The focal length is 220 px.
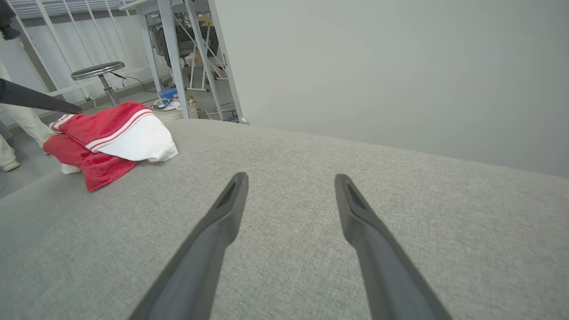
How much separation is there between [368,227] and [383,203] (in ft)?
0.448

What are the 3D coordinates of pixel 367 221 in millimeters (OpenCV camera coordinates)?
(29, 22, 76)

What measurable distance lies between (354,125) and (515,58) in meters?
0.305

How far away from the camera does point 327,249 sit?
0.536 feet

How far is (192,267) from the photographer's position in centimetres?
6.0

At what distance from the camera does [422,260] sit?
146mm

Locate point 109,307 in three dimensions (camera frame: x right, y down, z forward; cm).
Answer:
(-12.6, 10.8, 15.0)

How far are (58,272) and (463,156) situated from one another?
641 mm

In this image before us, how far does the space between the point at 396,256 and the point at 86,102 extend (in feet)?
10.522

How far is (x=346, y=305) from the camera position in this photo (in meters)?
0.130

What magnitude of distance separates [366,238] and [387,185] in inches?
6.43

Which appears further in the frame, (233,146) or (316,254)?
(233,146)

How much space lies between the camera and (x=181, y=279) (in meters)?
0.057

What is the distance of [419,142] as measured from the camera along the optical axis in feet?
1.578

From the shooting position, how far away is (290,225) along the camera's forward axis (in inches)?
7.37

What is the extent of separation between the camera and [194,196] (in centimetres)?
24.0

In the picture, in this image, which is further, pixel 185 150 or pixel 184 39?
pixel 184 39

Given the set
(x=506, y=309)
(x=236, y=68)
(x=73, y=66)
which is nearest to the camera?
(x=506, y=309)

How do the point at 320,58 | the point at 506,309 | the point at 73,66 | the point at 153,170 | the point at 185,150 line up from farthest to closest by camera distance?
the point at 73,66 → the point at 320,58 → the point at 185,150 → the point at 153,170 → the point at 506,309

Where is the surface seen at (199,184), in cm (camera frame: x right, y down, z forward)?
(-10.0, 3.1, 25.8)

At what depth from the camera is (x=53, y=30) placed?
2.009 meters

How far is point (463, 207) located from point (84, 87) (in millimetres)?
3284

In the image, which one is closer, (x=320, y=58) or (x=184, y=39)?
(x=320, y=58)
